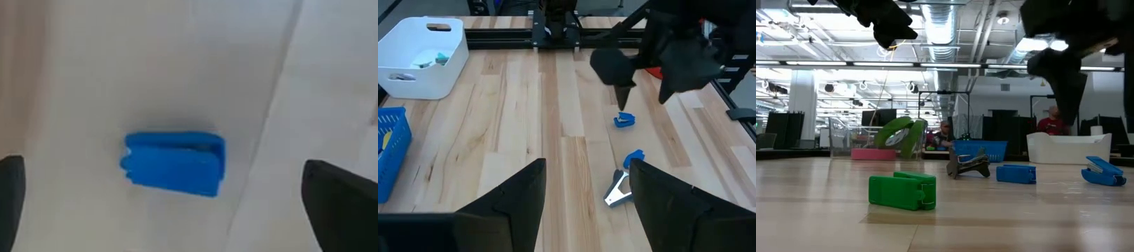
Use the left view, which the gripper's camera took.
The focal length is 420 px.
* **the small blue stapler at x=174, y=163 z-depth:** 16 cm
